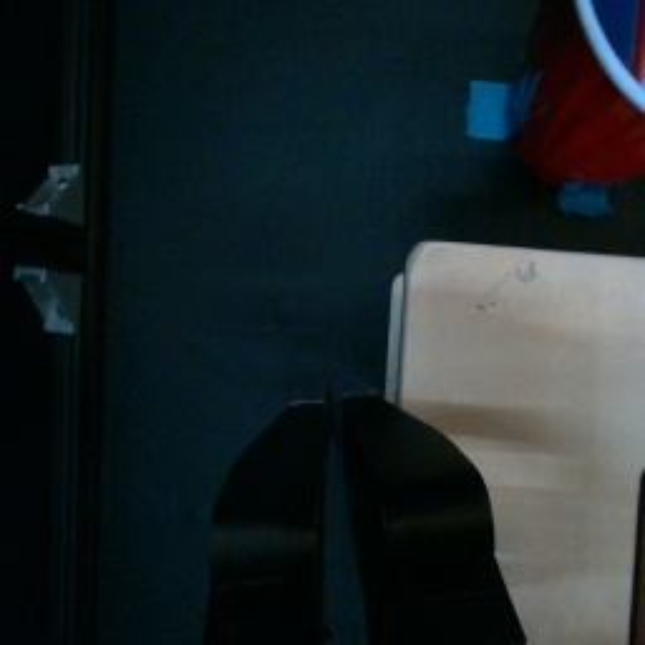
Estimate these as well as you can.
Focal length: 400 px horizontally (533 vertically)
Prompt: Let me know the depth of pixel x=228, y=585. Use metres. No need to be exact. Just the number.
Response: 0.07

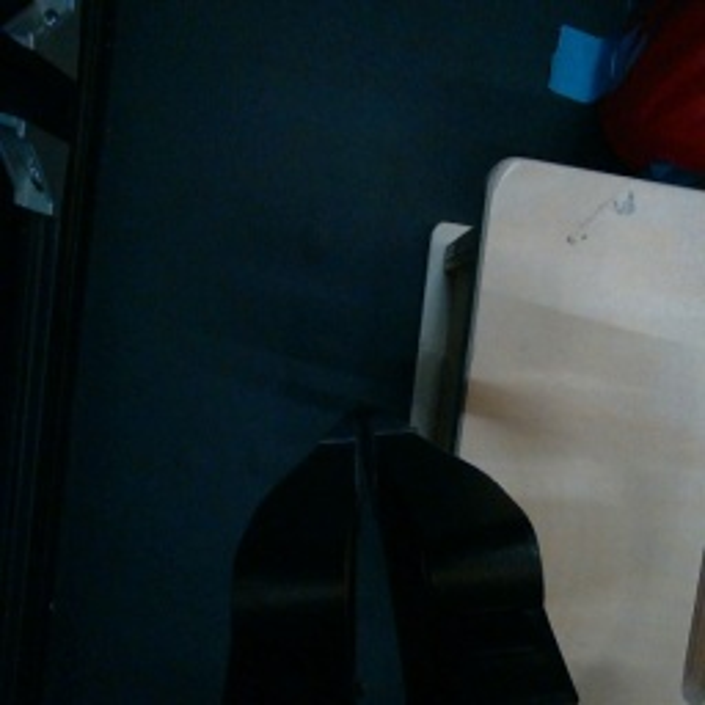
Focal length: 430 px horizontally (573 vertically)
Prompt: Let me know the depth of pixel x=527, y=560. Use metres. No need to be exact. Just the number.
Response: 0.07

